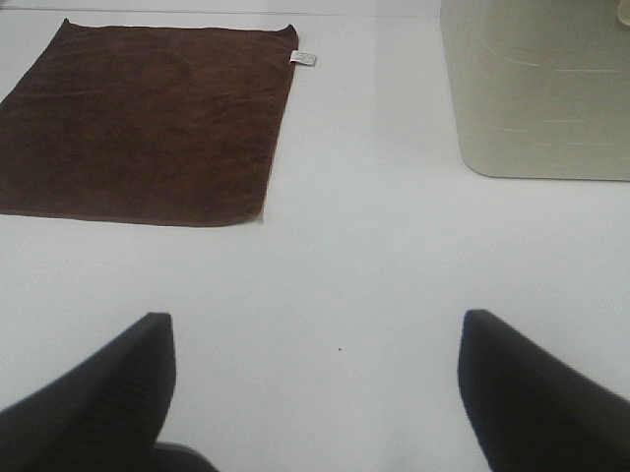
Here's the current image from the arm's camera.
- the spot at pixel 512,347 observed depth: 3.8 inches.
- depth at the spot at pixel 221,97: 22.0 inches.
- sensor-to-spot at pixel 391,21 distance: 25.9 inches.
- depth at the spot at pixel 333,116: 21.2 inches.
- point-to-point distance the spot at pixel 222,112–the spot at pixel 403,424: 14.5 inches.
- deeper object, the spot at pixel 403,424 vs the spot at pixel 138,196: The spot at pixel 138,196.
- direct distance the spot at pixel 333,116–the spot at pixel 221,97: 5.1 inches.
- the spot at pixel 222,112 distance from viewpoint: 21.4 inches.
